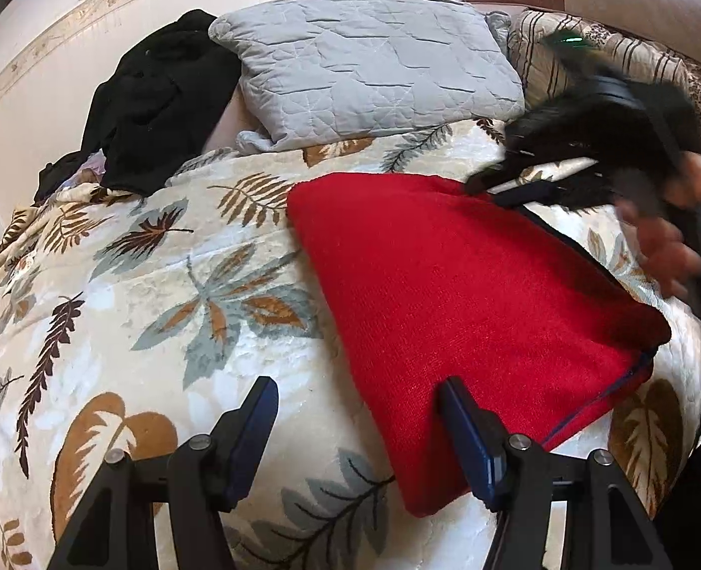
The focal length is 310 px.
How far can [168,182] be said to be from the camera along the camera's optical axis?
16.74 inches

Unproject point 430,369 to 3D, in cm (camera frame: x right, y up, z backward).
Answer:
(3.4, -3.6, -12.5)

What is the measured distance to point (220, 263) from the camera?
275mm

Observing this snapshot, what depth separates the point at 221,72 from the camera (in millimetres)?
445

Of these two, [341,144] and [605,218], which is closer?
[605,218]

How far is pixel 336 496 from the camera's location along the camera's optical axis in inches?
5.11

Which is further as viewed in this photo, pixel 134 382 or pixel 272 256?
pixel 272 256

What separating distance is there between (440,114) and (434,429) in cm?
52.0

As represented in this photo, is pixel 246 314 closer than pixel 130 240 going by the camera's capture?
Yes

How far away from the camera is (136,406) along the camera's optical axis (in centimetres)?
16.7

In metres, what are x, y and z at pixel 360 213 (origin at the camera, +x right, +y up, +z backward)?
(0.006, 0.049, -0.207)

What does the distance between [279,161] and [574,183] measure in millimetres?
380

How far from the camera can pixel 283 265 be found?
0.269m

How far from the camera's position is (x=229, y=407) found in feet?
0.567

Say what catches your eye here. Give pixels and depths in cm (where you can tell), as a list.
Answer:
- leaf-patterned blanket (168, 308): 23.6 cm
- folded red garment (464, 299): 14.9 cm
- black garment (153, 103): 40.6 cm
- striped cushion (659, 73)
- grey quilted pillow (369, 62): 41.4 cm

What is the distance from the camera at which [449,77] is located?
450 mm

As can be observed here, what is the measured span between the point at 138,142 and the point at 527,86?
805mm

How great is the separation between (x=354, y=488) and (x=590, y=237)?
0.343 metres
